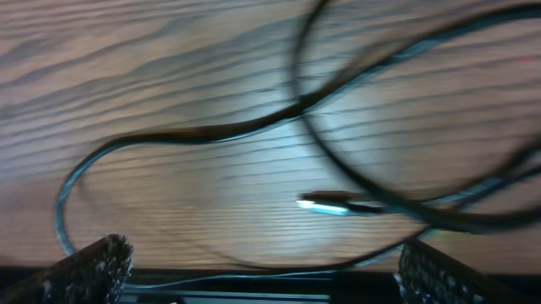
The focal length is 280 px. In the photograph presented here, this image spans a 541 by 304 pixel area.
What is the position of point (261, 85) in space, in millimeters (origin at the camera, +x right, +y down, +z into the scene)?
(-3, -31, 130)

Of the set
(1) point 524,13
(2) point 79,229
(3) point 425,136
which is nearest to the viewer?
(1) point 524,13

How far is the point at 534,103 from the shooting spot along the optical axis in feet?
0.404

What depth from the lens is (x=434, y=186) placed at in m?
0.159

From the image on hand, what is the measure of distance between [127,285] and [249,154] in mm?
201

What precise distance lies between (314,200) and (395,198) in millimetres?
49

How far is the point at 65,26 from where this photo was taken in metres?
0.120

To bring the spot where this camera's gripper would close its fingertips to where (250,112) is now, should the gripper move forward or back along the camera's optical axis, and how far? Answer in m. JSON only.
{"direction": "forward", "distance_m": 0.045}

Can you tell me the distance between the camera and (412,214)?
175 millimetres

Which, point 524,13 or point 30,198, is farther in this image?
point 30,198

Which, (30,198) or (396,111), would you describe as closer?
(396,111)

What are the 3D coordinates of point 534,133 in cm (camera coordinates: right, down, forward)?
(13.0, -0.8, 13.3)

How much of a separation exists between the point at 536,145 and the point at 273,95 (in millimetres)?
134

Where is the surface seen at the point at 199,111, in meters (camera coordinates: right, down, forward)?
(-0.036, -0.020, 0.141)

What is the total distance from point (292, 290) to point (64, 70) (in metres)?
0.215

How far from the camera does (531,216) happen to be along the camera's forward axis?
168 millimetres

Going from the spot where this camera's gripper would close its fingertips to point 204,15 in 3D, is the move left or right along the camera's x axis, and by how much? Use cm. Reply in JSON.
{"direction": "left", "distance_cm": 2.6}

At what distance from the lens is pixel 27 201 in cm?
20.3

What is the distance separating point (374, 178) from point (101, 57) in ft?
0.511

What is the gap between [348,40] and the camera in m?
0.114

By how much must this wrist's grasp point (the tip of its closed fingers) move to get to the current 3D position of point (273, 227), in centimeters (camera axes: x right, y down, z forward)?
(0.4, 2.0, 10.1)

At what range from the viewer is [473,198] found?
162mm

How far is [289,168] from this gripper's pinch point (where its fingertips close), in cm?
7.1

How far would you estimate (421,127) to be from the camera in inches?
5.36

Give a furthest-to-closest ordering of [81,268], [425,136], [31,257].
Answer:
[31,257] → [425,136] → [81,268]

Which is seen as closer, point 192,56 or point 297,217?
point 192,56
